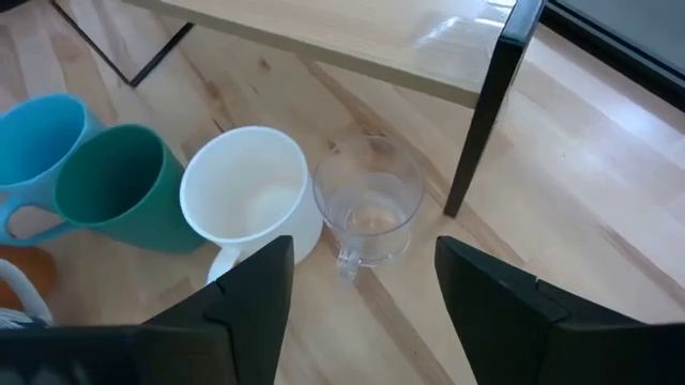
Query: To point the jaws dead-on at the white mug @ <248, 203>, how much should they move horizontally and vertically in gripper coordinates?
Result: Left: 92 mm; down: 61 mm.
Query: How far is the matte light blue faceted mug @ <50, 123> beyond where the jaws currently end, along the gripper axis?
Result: 190 mm.
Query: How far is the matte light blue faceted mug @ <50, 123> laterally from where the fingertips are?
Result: Left: 251 mm.
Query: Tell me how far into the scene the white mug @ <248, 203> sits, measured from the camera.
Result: 305 mm.
